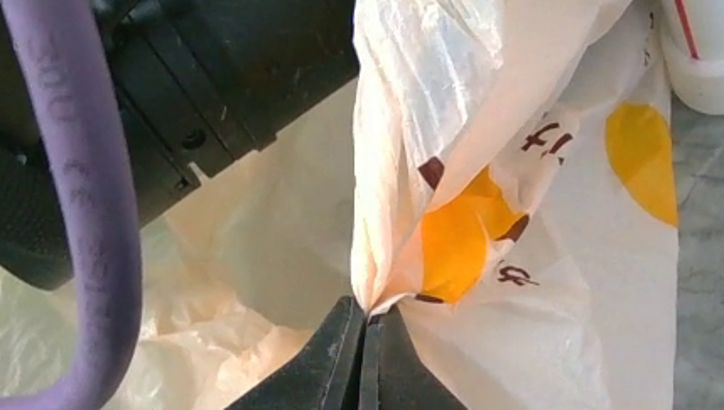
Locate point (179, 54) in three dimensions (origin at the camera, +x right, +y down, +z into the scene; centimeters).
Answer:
(-4.0, -3.3, 16.3)

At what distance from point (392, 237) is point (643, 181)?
140 mm

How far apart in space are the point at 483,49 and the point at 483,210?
0.140 ft

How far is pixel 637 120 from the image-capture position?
0.238 m

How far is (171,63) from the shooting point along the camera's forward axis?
0.536 ft

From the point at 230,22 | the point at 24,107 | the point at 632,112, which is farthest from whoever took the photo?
the point at 632,112

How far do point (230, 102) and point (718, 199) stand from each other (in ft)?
0.581

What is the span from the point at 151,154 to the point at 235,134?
2.0 cm

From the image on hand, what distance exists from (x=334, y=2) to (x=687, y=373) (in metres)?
0.175

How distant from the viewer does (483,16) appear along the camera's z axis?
0.423 ft

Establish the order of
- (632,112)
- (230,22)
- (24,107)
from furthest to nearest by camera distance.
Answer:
(632,112) > (230,22) > (24,107)

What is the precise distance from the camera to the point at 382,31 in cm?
12.8

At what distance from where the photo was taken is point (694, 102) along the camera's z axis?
0.243 metres

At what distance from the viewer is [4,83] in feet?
0.433

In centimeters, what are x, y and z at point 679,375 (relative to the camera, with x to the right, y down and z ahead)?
(10.9, 5.9, 24.6)

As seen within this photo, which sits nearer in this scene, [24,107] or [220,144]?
[24,107]

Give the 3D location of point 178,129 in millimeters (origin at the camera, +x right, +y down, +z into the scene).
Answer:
(-42, -17, 171)

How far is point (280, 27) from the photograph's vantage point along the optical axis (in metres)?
0.165

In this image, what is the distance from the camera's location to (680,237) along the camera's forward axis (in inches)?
10.01

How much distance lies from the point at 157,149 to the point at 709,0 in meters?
0.139

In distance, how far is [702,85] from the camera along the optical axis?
227 millimetres
